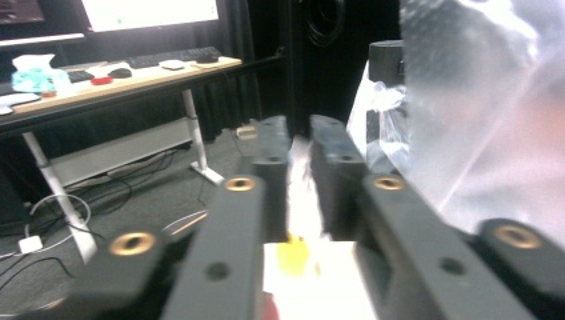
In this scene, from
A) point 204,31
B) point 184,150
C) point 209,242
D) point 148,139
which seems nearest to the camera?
point 209,242

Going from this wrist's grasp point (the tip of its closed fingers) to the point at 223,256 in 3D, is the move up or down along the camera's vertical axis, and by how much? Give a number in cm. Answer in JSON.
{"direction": "down", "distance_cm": 2.3}

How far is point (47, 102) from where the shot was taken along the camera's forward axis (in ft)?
2.951

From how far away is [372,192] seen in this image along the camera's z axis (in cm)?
7.6

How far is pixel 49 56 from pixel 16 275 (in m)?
0.929

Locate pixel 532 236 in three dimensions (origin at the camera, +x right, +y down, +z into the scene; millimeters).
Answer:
(54, 16, 62)

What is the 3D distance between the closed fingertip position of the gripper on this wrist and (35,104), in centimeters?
109.3

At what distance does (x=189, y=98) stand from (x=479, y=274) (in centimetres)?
175.9

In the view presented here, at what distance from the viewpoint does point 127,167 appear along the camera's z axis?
1.951 metres

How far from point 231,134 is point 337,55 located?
46.92 inches

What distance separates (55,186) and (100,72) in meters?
0.572

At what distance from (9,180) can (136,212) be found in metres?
0.543

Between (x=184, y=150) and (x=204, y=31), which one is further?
(x=184, y=150)

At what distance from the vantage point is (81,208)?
157.7 cm

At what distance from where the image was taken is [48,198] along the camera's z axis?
132.3 cm

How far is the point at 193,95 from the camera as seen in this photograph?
1.976 metres

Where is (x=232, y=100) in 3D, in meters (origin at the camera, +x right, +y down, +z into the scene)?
(-0.385, -0.456, 2.211)

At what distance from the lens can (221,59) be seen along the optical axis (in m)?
1.434

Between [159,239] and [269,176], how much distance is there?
0.120ft

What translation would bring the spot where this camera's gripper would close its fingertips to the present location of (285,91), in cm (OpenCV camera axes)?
(1.0, -33.9, 133.2)

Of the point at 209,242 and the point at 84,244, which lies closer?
the point at 209,242

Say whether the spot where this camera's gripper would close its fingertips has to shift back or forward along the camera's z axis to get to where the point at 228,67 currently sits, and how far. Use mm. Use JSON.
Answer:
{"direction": "forward", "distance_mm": 1146}

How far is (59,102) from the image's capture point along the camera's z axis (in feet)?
2.992

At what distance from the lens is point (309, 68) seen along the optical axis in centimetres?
151.5

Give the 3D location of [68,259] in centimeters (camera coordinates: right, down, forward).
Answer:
(-95.8, 44.2, 128.2)

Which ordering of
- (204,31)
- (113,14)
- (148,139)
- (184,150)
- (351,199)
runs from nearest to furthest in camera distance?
(351,199) → (113,14) → (148,139) → (204,31) → (184,150)
